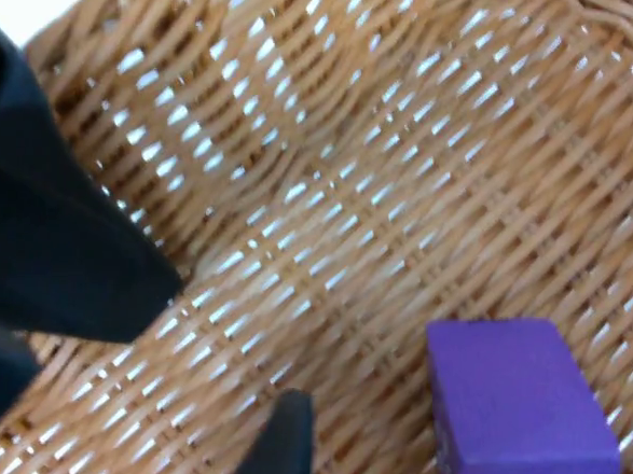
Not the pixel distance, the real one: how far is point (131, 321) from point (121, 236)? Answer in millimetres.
22

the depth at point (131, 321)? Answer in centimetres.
15.4

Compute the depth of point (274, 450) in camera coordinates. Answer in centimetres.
9.0

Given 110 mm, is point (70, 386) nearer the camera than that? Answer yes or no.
no

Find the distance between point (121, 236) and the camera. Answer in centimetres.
14.6

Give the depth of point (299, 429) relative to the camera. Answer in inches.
3.8

